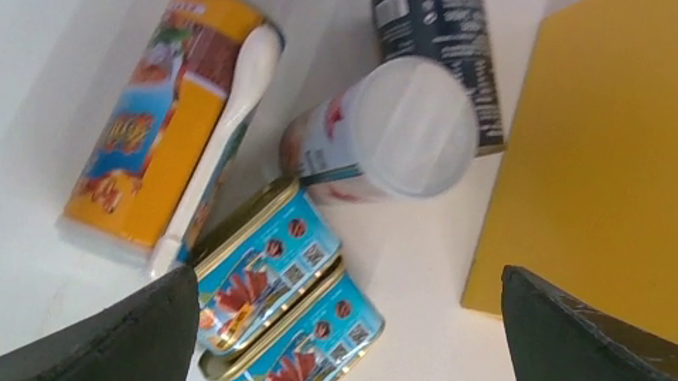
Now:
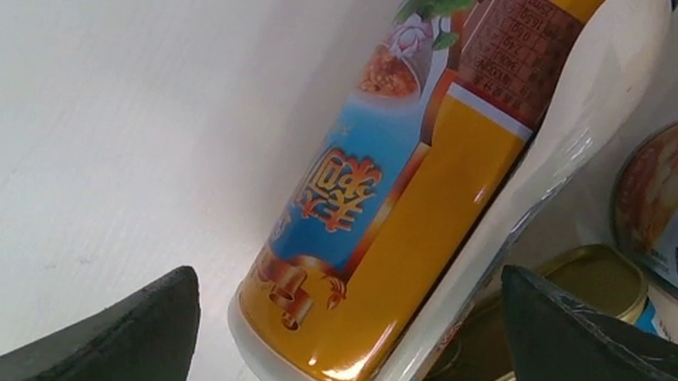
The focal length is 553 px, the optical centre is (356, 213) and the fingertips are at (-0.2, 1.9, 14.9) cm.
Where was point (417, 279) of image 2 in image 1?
[182, 170]
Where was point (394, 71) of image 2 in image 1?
[153, 70]
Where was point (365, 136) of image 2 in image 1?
[140, 103]
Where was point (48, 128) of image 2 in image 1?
out of view
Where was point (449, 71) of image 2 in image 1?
[183, 66]
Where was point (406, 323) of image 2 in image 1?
[180, 196]
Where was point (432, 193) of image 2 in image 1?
[183, 125]
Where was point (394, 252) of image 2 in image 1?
[167, 158]
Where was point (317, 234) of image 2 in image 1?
[119, 158]
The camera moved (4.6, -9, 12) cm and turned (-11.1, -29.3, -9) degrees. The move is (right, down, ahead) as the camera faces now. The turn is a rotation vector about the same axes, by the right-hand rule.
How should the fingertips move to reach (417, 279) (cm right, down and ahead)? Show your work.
Same point in image 1: (182, 170)
Lens distortion: small
Without the rotation = (182, 170) rotated by (11.1, 29.3, 9) degrees = (489, 55)
Parallax in y = 55 − 279 = -224 px
Pixels from centre = 55 − 213 = -158 px
Depth = (focal length × move down − pixels from centre × move ahead) ÷ parallax = (553 × (-9) − (-158) × 12) ÷ (-224) = (-4977 − (-1896)) ÷ (-224) = -3081 ÷ (-224) = 13.8 cm
Right of the camera = (x − centre x) × depth ÷ focal length = (417 − 356) × 13.8 ÷ 553 = 1.5 cm
Down from the camera = (y − centre y) × depth ÷ focal length = (279 − 213) × 13.8 ÷ 553 = 1.6 cm
Offset = (right, down, depth) − fingertips = (1.5, 1.6, 13.8) − (-0.2, 1.9, 14.9) = (1.7, -0.3, -1.1) cm
Between the fingers? yes
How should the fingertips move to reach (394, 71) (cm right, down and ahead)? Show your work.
Same point in image 1: (153, 70)
Lens distortion: small
Without the rotation = (153, 70) rotated by (11.1, 29.3, 9) degrees = (475, -54)
Parallax in y = -54 − 71 = -125 px
Pixels from centre = -54 − 213 = -267 px
Depth = (focal length × move down − pixels from centre × move ahead) ÷ parallax = (553 × (-9) − (-267) × 12) ÷ (-125) = (-4977 − (-3204)) ÷ (-125) = -1773 ÷ (-125) = 14.2 cm
Right of the camera = (x − centre x) × depth ÷ focal length = (394 − 356) × 14.2 ÷ 553 = 1.0 cm
Down from the camera = (y − centre y) × depth ÷ focal length = (71 − 213) × 14.2 ÷ 553 = -3.6 cm
Offset = (right, down, depth) − fingertips = (1.0, -3.6, 14.2) − (-0.2, 1.9, 14.9) = (1.2, -5.5, -0.7) cm
Between the fingers? no
